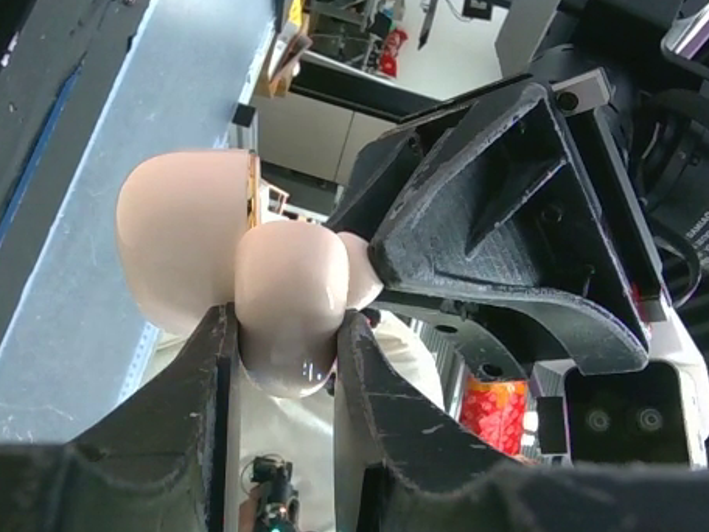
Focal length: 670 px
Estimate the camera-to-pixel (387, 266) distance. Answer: 16 centimeters
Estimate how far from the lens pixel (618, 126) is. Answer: 23 centimeters
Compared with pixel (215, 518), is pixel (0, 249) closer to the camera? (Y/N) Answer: N
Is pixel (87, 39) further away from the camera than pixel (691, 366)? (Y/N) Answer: Y
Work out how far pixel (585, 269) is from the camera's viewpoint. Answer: 22 centimeters
